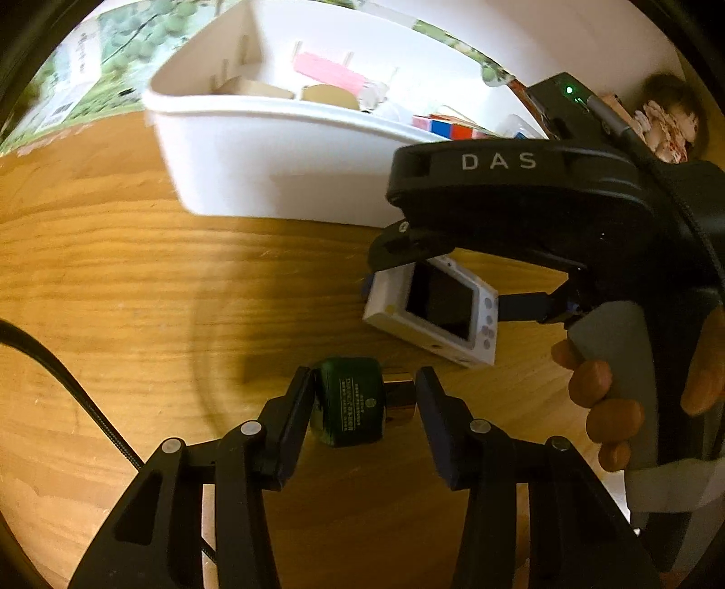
If I'm looking through this camera, how far away is point [377, 429]? (in cm) Number only.

10.5

distance camera point [232, 236]
(in cm) Number only.

14.3

Tell me how far into the scene point [412, 68] sits, measured from the camera. (in cm) Number only.

23.7

